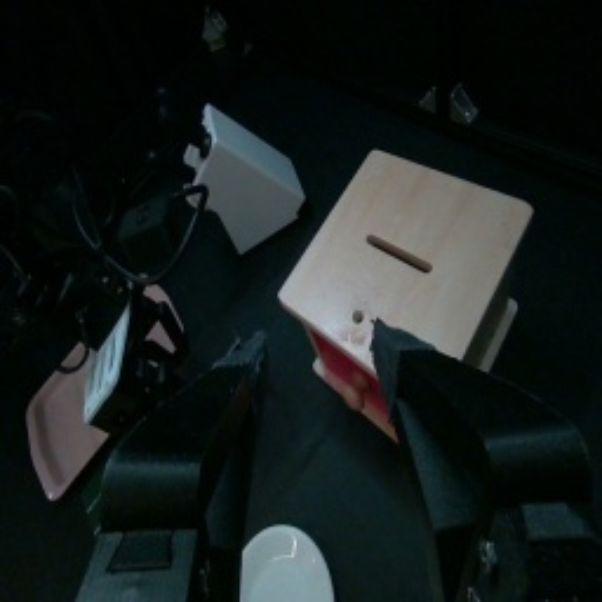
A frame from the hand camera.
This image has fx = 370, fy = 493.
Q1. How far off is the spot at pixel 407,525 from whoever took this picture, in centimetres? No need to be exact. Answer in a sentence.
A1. The range from the camera to the spot at pixel 407,525 is 36 centimetres.

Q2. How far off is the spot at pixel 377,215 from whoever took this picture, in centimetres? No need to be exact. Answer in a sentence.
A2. The range from the camera to the spot at pixel 377,215 is 36 centimetres.

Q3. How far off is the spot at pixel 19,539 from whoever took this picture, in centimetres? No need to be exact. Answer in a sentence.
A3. The range from the camera to the spot at pixel 19,539 is 49 centimetres.

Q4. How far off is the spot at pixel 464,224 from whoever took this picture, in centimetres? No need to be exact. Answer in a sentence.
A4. The range from the camera to the spot at pixel 464,224 is 32 centimetres.

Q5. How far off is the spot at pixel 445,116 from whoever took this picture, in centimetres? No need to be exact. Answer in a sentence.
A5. The range from the camera to the spot at pixel 445,116 is 57 centimetres.

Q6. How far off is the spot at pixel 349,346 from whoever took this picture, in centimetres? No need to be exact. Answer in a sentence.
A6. The range from the camera to the spot at pixel 349,346 is 31 centimetres.

